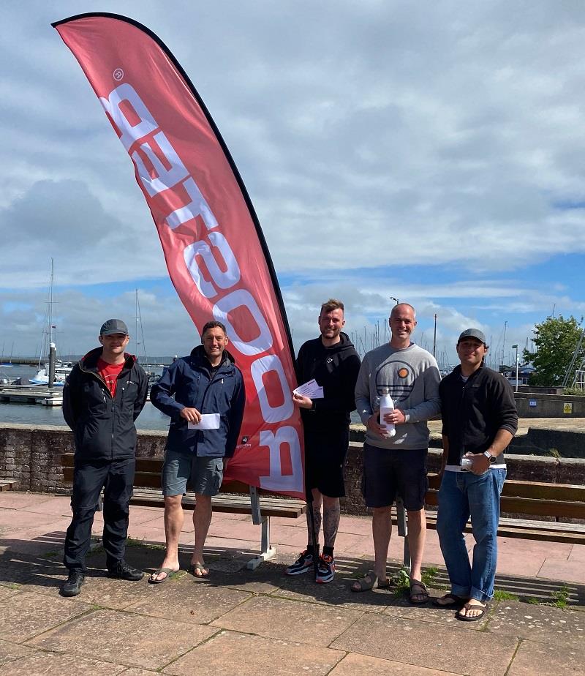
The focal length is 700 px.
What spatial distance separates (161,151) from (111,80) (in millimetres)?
785

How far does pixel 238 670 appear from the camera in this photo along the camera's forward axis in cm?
366

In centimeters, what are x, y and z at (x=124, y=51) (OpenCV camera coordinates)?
(-139, -238, 580)

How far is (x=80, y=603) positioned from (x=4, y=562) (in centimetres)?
127

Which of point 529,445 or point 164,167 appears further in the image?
point 529,445

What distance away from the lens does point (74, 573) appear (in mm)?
5031

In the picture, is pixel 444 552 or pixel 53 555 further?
pixel 53 555

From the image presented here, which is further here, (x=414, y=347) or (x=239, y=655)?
(x=414, y=347)

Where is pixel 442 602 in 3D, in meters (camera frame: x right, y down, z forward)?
(1.01, 1.78, 4.69)

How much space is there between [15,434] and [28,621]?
477cm

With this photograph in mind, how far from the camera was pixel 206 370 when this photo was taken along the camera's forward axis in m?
5.43

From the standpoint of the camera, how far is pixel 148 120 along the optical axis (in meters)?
5.73

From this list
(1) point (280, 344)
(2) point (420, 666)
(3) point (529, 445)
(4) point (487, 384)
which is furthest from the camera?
(3) point (529, 445)

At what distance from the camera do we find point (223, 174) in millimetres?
5633

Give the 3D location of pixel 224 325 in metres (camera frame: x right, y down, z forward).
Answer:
(-0.54, -0.10, 5.62)

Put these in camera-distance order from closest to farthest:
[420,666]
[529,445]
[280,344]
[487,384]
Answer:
1. [420,666]
2. [487,384]
3. [280,344]
4. [529,445]

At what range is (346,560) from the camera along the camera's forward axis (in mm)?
5754

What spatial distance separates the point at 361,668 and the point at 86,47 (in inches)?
205

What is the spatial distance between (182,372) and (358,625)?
227 centimetres

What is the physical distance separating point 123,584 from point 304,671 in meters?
1.97

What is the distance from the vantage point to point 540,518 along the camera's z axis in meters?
7.11

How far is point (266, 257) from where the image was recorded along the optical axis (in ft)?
18.4

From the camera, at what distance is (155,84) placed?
5727 mm
